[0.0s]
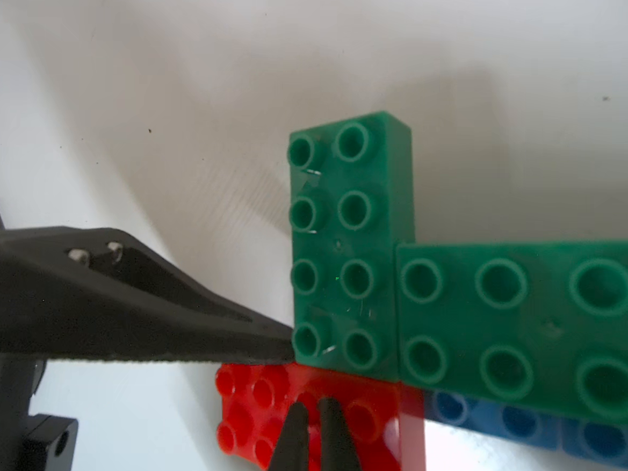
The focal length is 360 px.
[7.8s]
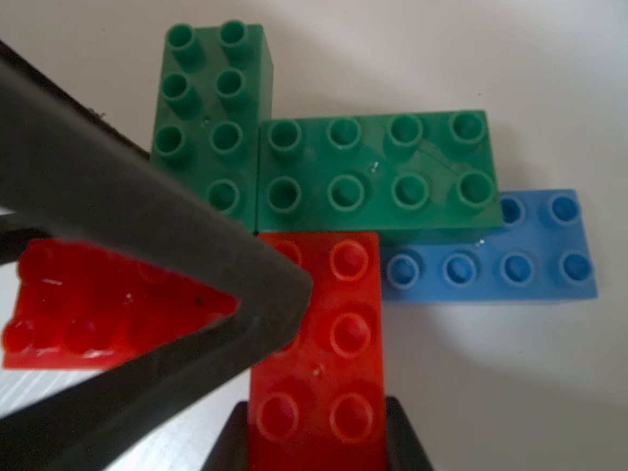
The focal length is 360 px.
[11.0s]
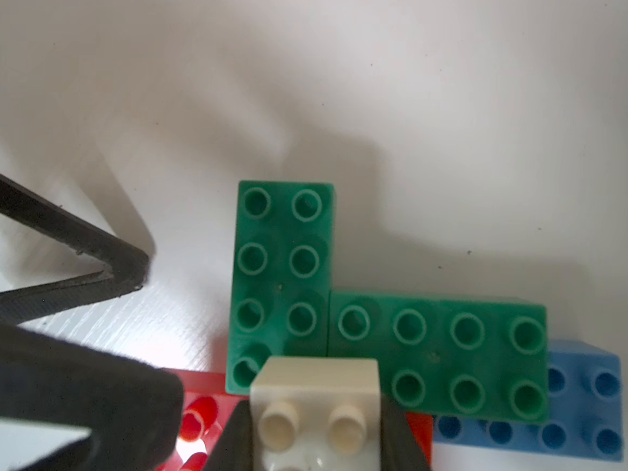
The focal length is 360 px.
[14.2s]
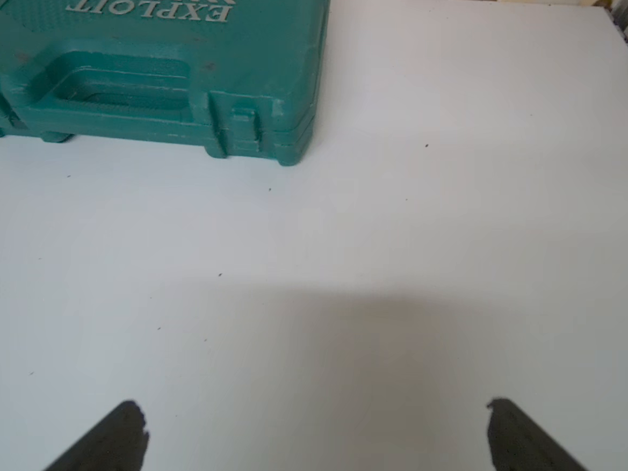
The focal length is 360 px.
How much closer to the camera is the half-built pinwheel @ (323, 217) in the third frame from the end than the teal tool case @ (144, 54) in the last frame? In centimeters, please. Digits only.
13.9

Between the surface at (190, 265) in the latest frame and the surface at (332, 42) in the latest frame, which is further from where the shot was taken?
surface at (332, 42) in the latest frame

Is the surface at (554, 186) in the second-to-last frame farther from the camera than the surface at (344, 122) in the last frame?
Nope.

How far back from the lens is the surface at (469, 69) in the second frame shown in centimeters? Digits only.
14.5

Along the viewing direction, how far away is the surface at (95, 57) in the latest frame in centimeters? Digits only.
23.8

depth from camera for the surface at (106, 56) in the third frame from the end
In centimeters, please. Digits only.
15.5

